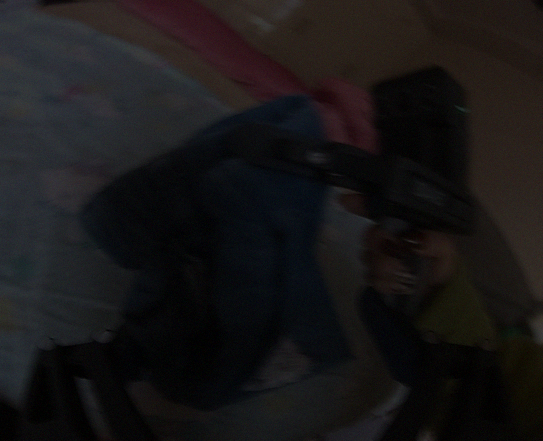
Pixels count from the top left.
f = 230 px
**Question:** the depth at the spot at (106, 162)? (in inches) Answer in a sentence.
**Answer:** From the lens, the spot at (106, 162) is about 7.5 inches away.

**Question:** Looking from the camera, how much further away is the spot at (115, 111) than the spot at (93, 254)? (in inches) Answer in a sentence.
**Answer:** From the camera, the spot at (115, 111) is more distant than the spot at (93, 254) by 4.0 inches.

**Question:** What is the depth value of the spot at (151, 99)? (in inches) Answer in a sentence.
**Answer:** The spot at (151, 99) lies at roughly 12.4 inches from the camera.

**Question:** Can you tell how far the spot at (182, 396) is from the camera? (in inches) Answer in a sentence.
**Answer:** By my estimate, the spot at (182, 396) is 4.2 inches from the camera.

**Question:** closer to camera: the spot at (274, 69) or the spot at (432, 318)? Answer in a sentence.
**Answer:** Measured from the camera, the closer of the spot at (274, 69) and the spot at (432, 318) is the spot at (432, 318).

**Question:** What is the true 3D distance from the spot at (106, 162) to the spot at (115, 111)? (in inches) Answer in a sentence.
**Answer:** Taking depth into account, the spot at (106, 162) and the spot at (115, 111) are 4.3 inches apart.

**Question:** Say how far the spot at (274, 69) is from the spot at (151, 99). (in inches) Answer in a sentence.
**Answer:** From the spot at (274, 69) to the spot at (151, 99) it is 29.7 inches.

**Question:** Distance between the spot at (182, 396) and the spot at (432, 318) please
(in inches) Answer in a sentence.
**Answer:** Taking depth into account, the spot at (182, 396) and the spot at (432, 318) are 8.2 inches apart.

